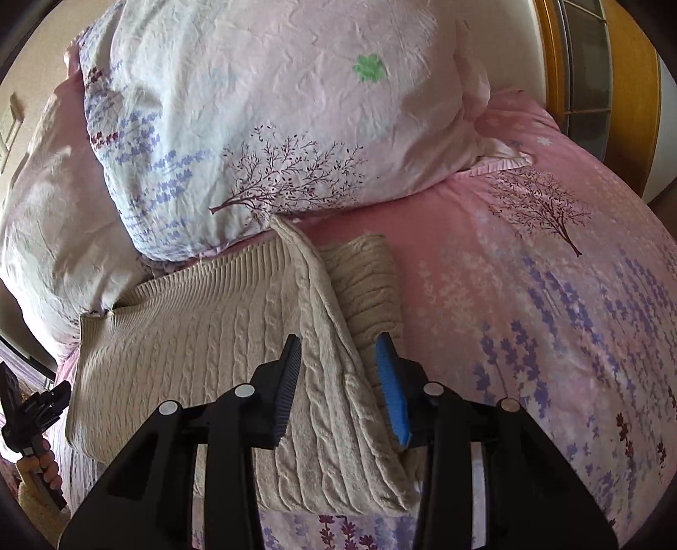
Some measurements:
Pixel x=290, y=144 appears at a camera distance of 7.2 inches.
Looking through the camera, pixel x=301, y=152 is about 7.3 inches away.
The depth at pixel x=427, y=102 is 6.8 inches.
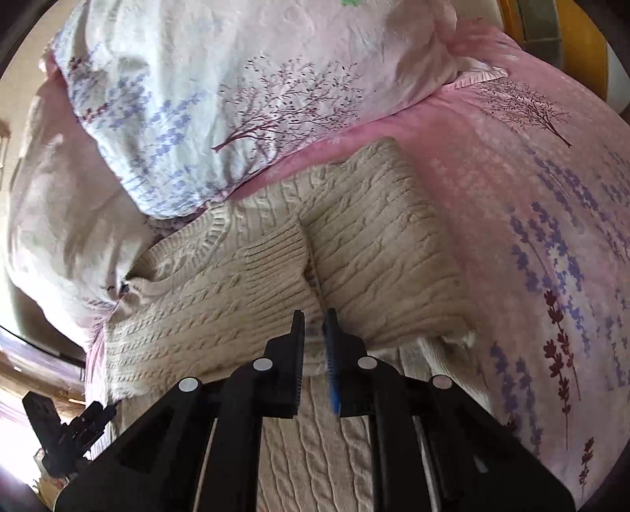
Pixel x=268, y=126 appears at a camera distance of 7.5 inches.
Looking through the camera, pixel x=120, y=198 is about 9.6 inches away.
The depth at pixel x=226, y=59 is 5.3 inches.
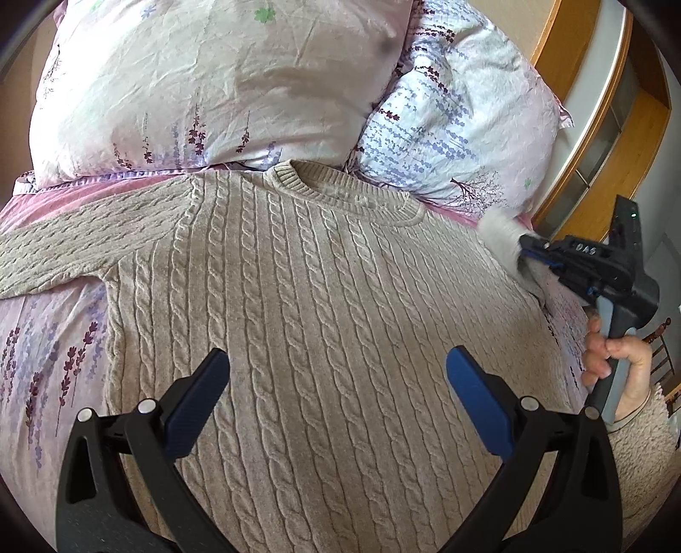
Pixel x=380, y=75 appears at a camera distance of 10.7 inches.
Looking through the camera, pixel x=178, y=420 is about 2.4 inches away.
The depth at pixel x=235, y=240 is 8.6 inches.
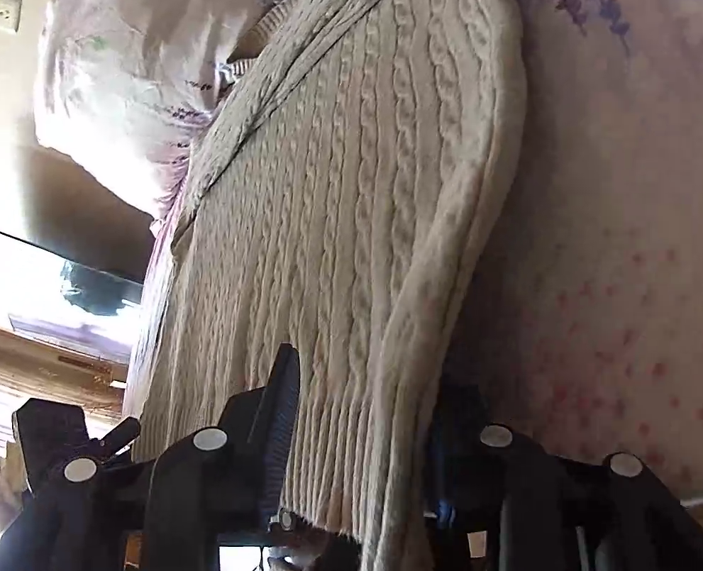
Pixel x=242, y=494 appears at a camera distance of 2.9 inches.
Looking through the camera, pixel x=439, y=74 is about 6.7 inches away.
The depth at pixel x=97, y=229 is 41.5 inches.
